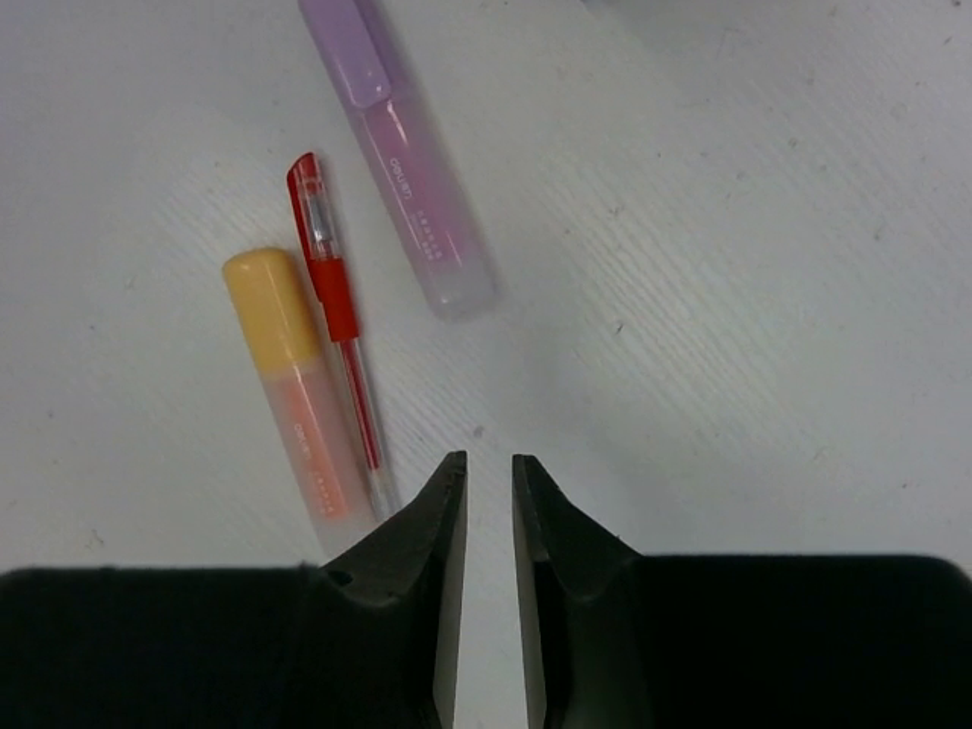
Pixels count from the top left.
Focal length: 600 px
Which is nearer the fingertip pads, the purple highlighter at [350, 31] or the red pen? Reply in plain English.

Measured against the purple highlighter at [350, 31] and the red pen, the gripper tips sit closer to the red pen.

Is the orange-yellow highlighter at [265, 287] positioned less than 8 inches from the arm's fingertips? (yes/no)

Yes.

